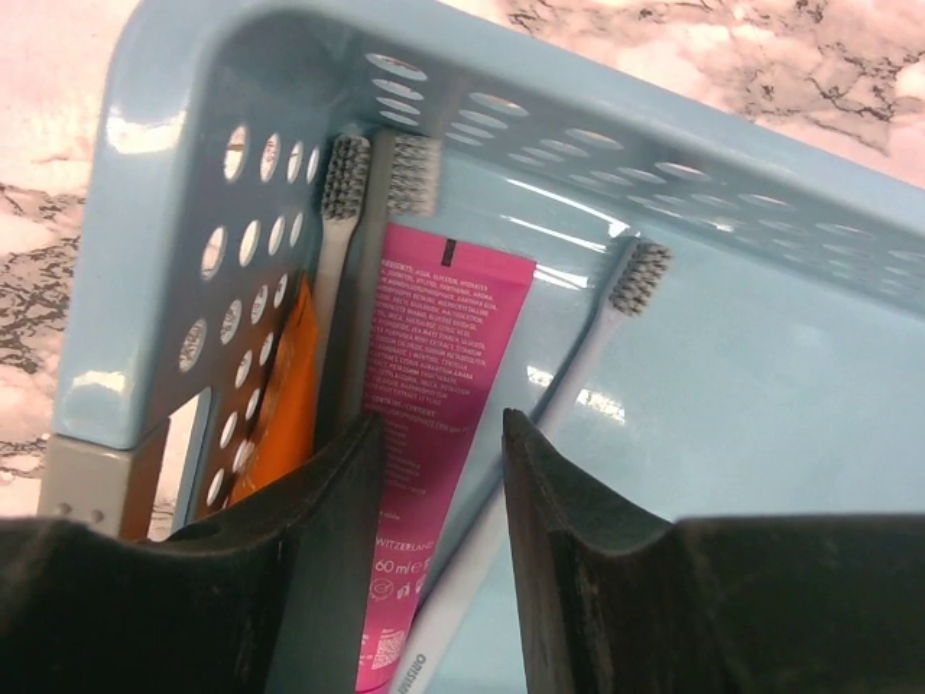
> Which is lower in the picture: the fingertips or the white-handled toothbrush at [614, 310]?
The fingertips.
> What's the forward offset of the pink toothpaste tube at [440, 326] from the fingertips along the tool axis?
~2 centimeters.
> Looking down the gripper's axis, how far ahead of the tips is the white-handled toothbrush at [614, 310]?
~3 centimeters.
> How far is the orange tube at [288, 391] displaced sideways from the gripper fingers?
Left 4 centimeters.
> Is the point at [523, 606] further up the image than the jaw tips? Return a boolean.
False.
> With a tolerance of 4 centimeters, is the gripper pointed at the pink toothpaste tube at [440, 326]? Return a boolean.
True
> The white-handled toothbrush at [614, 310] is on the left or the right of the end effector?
Right.
